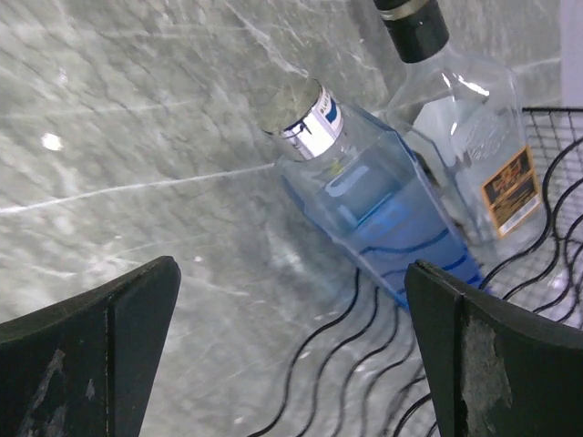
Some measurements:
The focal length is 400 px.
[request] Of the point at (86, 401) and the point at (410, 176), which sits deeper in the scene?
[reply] As for the point at (86, 401) and the point at (410, 176), the farther away is the point at (410, 176).
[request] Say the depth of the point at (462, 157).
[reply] The depth of the point at (462, 157) is 0.241 m.
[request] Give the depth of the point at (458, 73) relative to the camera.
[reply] The point at (458, 73) lies at roughly 0.224 m from the camera.
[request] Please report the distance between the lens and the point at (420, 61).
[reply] The point at (420, 61) has a depth from the camera of 0.220 m.
